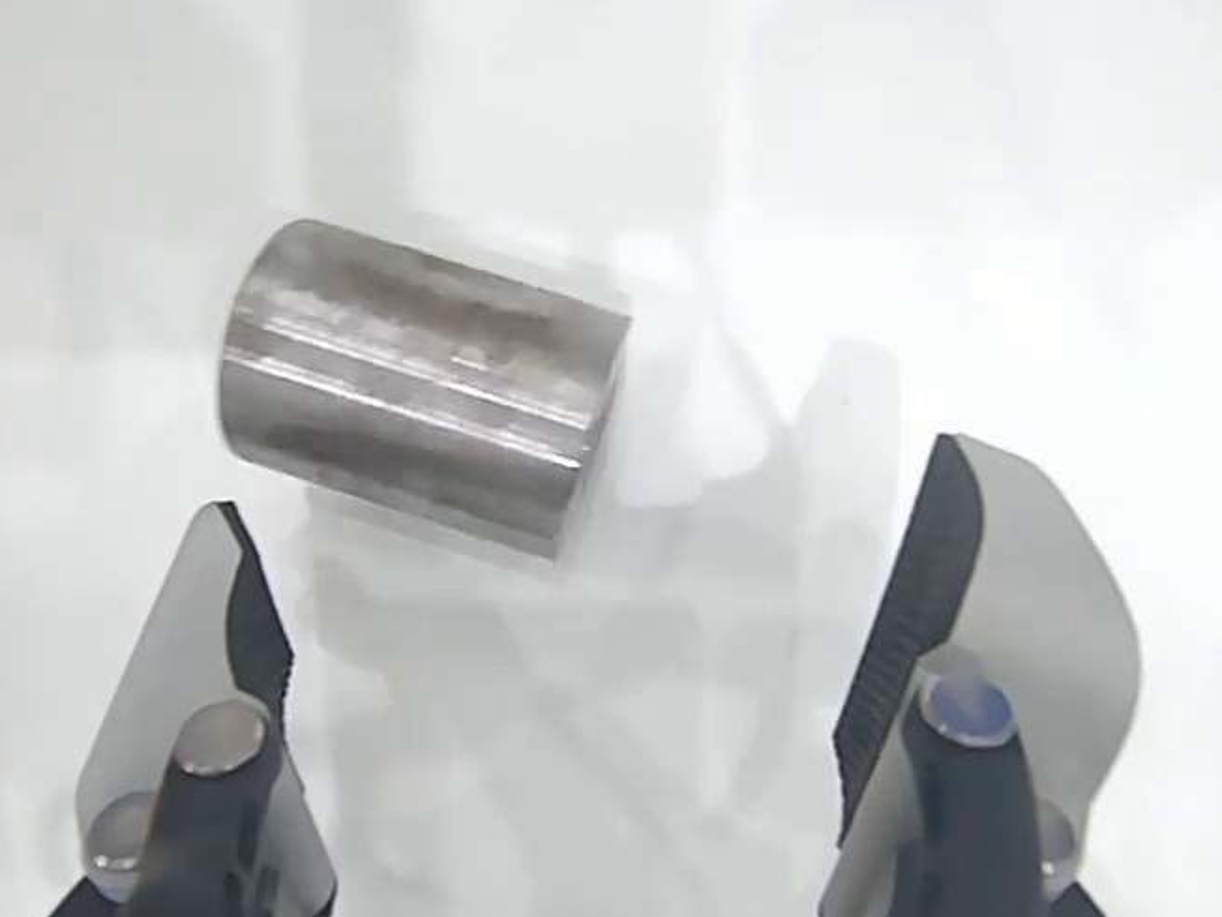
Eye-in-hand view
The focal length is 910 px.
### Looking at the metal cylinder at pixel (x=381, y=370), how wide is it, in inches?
Looks like 1.4 inches.

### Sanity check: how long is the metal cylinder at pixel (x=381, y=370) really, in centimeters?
close to 5.2 centimeters

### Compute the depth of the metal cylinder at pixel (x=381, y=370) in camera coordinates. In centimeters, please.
About 12.1 centimeters from the camera.

